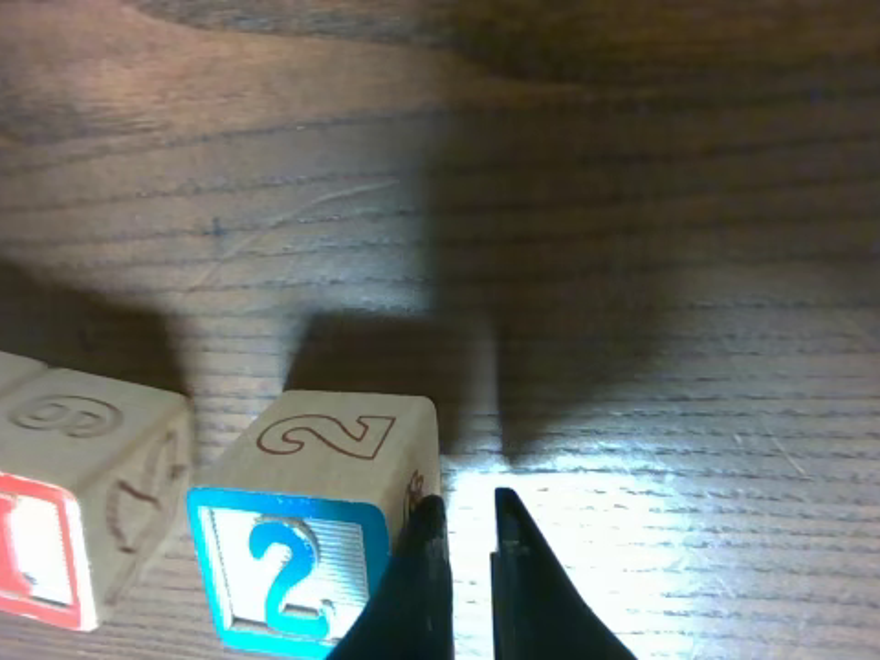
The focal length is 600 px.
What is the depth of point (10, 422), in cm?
9.8
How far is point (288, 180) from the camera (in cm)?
9.5
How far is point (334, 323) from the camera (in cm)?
10.3
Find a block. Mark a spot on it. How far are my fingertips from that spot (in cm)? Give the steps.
Where the fingertips would meet: at (451, 545), depth ≈ 9.5 cm
Block: at (52, 475), depth ≈ 8.9 cm
Ahead = object depth - fingertip depth = 8.9 - 9.5 = -0.6 cm
Right of the fingertips ≈ -6.0 cm
Down from the fingertips ≈ -1.2 cm
Distance = √(ahead² + right² + down²) = √((-0.6)² + (-6.0)² + (-1.2)²) = 6.1 cm
